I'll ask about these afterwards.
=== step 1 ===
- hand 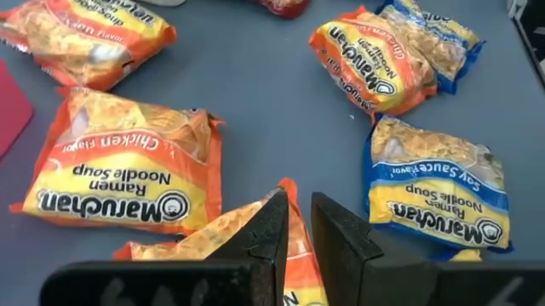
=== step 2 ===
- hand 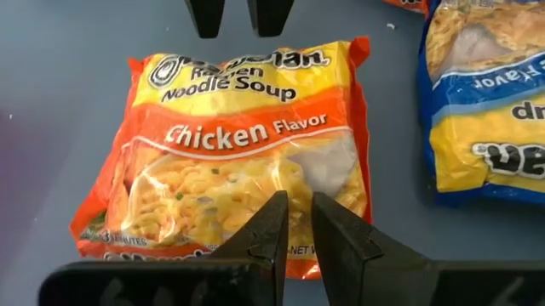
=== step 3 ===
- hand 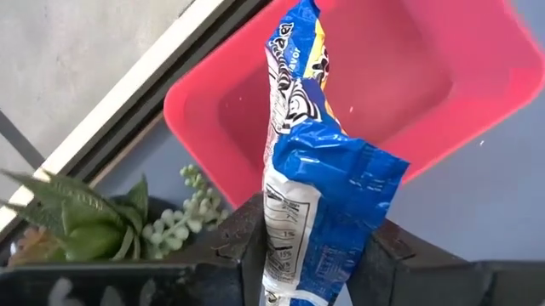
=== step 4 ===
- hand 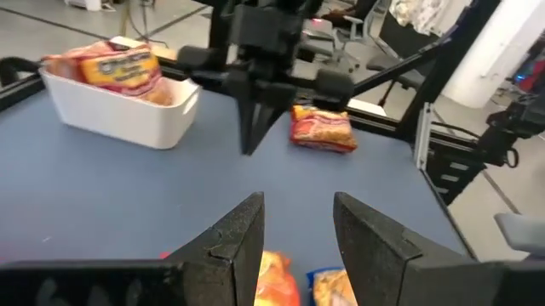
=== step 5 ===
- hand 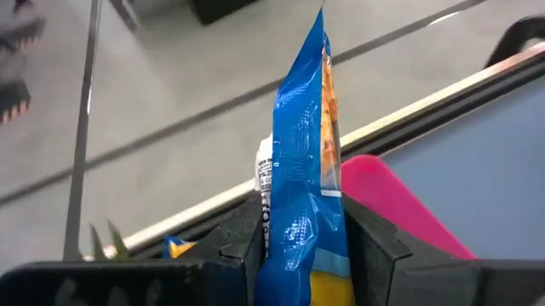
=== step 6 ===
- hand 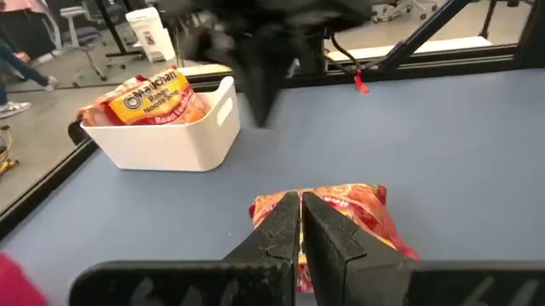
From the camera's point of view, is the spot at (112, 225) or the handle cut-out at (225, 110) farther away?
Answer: handle cut-out at (225, 110)
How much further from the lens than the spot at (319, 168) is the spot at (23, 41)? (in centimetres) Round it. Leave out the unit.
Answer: 361
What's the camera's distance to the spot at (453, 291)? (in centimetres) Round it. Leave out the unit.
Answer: 4
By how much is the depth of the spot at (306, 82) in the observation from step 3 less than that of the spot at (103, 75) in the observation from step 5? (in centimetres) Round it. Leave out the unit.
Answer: 199
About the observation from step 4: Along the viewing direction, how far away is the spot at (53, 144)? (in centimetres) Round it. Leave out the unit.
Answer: 38
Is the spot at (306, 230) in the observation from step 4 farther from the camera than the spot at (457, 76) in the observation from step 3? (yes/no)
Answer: yes
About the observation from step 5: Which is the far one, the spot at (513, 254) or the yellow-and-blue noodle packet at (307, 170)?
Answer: spot at (513, 254)
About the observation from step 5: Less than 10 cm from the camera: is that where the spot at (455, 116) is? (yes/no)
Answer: no
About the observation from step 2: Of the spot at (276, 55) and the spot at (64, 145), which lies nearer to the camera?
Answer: spot at (276, 55)
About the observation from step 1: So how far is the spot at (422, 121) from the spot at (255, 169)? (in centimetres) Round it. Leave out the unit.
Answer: 19
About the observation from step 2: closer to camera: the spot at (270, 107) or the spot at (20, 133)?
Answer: spot at (270, 107)
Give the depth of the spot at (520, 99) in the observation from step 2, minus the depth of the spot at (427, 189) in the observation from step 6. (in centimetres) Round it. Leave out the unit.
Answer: -19
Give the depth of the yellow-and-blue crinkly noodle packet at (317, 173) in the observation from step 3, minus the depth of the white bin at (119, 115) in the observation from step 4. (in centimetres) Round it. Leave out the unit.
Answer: -32
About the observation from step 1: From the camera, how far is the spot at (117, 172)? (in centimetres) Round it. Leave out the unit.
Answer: 19
